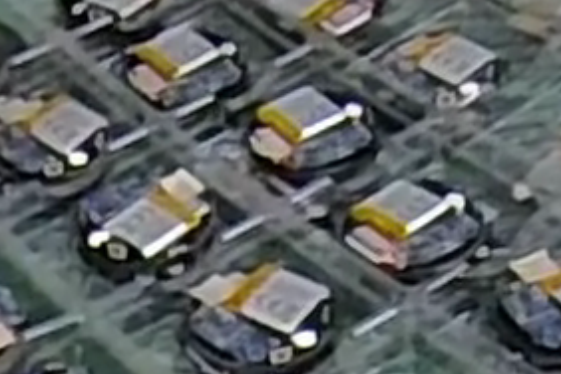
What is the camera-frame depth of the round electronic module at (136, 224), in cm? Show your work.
Edge pixels: (75, 220), (213, 220)
True size across the view: about 4.3 cm
Size in pixels = 213 - 75 = 138 px
Focal length: about 1470 px
Depth = focal length * true size / size in pixels = 1470 * 4.3 / 138 = 45.8 cm
